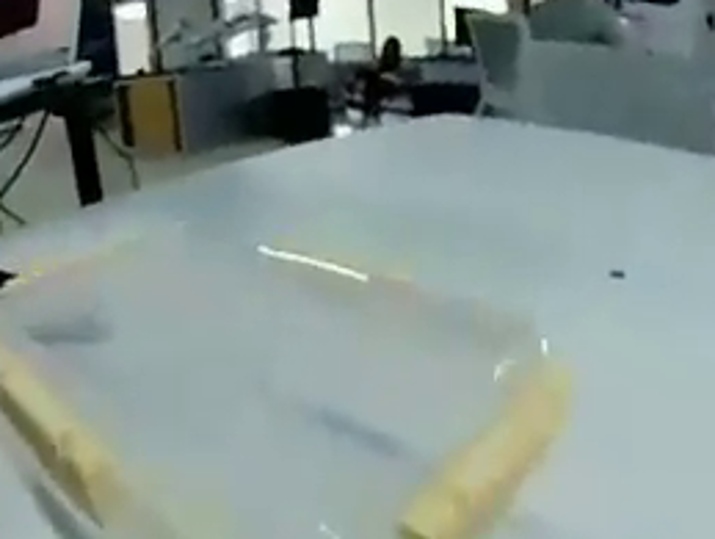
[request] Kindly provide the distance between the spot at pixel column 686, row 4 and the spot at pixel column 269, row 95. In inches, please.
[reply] 140.7 inches
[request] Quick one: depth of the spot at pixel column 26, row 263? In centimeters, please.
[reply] 43.4 centimeters
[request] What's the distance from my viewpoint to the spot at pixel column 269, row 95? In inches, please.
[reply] 200.6 inches
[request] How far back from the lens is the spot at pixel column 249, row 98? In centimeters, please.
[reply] 506.8 centimeters
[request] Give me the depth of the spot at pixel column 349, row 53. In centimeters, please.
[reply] 518.3 centimeters
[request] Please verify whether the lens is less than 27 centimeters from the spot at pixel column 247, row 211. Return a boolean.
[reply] false
